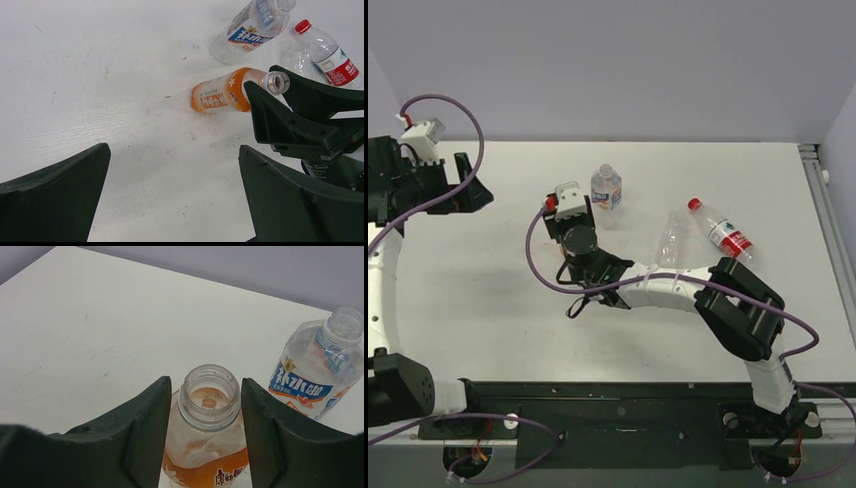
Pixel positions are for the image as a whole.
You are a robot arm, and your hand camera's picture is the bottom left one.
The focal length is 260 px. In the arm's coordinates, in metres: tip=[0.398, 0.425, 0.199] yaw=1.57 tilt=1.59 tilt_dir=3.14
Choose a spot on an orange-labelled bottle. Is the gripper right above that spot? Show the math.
Orange-labelled bottle: at (207, 446)
Going straight down, the gripper lands at: (205, 382)
Gap right in the picture ≈ 0.002 m
Gap up in the picture ≈ -0.031 m
Picture right, in the arm's axes = (cos(yaw), sin(yaw)) = (cos(1.57), sin(1.57)) = (0.001, 1.000)
Picture up, in the arm's axes = (-sin(yaw), cos(yaw)) = (-1.000, 0.001)
Move = gap right × picture right + gap up × picture up = 0.002 × (0.001, 1.000) + (-0.031) × (-1.000, 0.001) = (0.031, 0.002) m
Goal = tip + move = (0.398, 0.425) + (0.031, 0.002) = (0.429, 0.427) m
Length of the move = √(0.031² + 0.002²) = 0.031 m
Lined up (within 0.02 m)? 0.031 ≥ 0.02, so no
